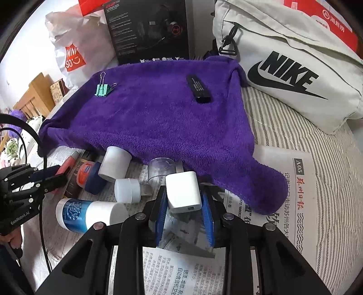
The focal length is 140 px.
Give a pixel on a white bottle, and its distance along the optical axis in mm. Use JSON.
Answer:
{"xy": [116, 163], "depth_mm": 123}

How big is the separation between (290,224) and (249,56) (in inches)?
9.47

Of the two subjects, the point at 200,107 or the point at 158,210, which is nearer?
the point at 158,210

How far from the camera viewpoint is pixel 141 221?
0.071 meters

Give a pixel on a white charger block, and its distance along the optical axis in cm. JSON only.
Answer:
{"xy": [184, 191], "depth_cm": 10.6}

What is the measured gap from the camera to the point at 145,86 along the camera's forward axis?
23.7 centimetres

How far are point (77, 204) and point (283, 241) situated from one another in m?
0.155

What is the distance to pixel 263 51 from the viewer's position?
14.4cm

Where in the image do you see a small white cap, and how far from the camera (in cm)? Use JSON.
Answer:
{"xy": [127, 190], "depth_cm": 11.0}

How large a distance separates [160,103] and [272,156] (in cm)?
17.0

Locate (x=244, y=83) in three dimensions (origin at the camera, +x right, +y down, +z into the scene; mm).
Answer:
(111, -131, 216)

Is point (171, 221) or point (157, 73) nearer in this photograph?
point (171, 221)

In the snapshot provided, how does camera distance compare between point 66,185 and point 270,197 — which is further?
point 66,185

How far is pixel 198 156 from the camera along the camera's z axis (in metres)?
0.107

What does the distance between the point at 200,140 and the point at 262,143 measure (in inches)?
3.07

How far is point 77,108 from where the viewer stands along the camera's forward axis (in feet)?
0.730

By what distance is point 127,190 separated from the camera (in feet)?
0.363

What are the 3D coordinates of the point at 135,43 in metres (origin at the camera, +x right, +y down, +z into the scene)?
(-0.125, -0.285, 0.254)

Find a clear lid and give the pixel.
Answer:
(162, 169)

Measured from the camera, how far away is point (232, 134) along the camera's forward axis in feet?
0.390

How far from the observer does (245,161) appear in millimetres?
97
